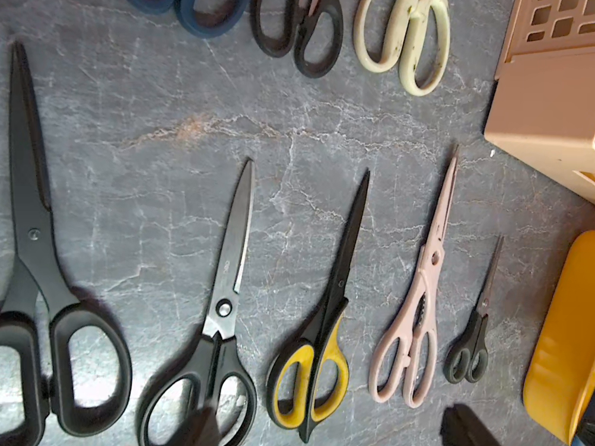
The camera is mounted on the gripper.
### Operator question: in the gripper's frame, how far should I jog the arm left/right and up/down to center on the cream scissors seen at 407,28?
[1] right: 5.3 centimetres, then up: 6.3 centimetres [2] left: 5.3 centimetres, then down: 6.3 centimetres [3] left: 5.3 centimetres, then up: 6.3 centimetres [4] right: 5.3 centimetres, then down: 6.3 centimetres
[1]

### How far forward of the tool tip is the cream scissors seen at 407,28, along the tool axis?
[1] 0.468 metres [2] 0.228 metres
[2]

